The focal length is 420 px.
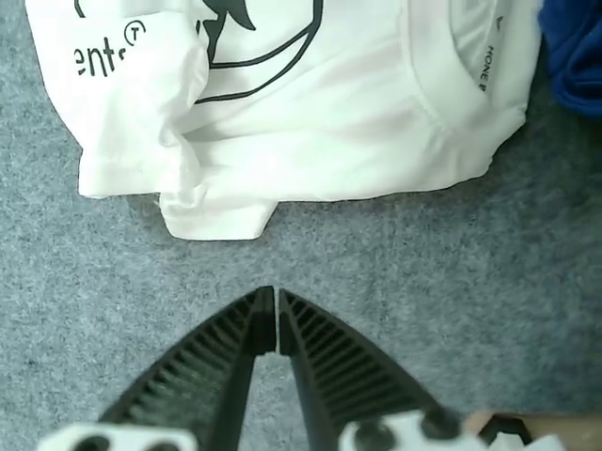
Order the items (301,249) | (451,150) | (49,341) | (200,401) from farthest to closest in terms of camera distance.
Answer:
(49,341)
(301,249)
(451,150)
(200,401)

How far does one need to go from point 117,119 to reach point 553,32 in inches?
7.48

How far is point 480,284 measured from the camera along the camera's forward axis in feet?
0.674

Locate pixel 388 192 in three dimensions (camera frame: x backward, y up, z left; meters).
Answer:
(-0.195, 0.016, -0.041)

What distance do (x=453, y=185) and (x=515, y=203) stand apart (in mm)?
29

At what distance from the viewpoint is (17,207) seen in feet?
0.853

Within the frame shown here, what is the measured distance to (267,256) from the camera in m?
0.228

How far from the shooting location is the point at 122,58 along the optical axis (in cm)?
20.1

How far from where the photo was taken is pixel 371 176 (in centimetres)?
19.2

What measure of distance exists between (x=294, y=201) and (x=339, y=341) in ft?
0.362

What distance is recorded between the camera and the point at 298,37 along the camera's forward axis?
0.658 ft

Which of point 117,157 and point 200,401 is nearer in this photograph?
point 200,401

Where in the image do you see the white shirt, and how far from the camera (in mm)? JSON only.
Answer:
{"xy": [310, 132], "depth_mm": 201}

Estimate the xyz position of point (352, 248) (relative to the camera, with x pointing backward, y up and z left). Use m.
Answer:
(-0.217, -0.011, -0.027)

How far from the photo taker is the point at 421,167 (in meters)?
0.186

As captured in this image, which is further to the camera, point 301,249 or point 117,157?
point 301,249

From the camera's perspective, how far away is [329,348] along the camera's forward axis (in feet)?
0.341

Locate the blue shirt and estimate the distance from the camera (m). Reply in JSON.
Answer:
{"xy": [574, 56], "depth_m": 0.172}

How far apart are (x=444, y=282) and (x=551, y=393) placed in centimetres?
7.3
